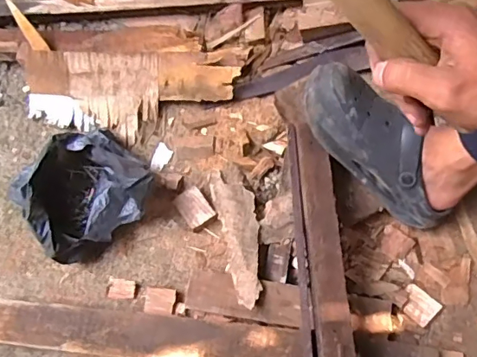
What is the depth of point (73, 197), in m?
0.631
